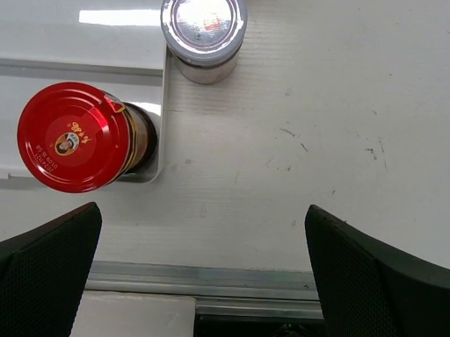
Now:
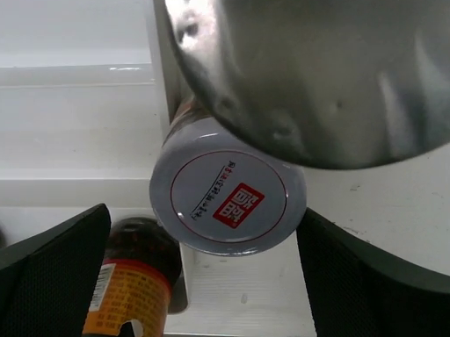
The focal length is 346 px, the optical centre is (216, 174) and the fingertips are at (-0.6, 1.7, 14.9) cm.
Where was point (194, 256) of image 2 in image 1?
[166, 155]
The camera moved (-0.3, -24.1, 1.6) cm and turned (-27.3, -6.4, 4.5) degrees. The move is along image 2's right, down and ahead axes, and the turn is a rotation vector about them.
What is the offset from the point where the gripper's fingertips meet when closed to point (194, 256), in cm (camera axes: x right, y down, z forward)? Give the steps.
Match in image 1: (166, 155)
Lens distortion: small
Corrected for the turn = (166, 155) rotated by (27.3, 6.4, -4.5) degrees = (192, -25)
Shift in y = -25 - 256 = -281 px
Pixels from centre = -25 - 174 = -199 px
Depth = (focal length × move down - pixels from centre × move ahead) / shift = (346 × (-24.1) - (-199) × 1.6) / (-281) = (-8338.6 - (-318.4)) / (-281) = -8020.2 / (-281) = 28.5 cm
Right of the camera = (x - centre x) × depth / focal length = (194 - 216) × 28.5 / 346 = -1.8 cm
Down from the camera = (y - centre y) × depth / focal length = (256 - 174) × 28.5 / 346 = 6.8 cm
From the fingertips = (right, down, depth) - fingertips = (-1.8, 6.8, 28.5) - (-0.6, 1.7, 14.9) = (-1.2, 5.1, 13.6) cm
Would closing now pinch that exact spot? no
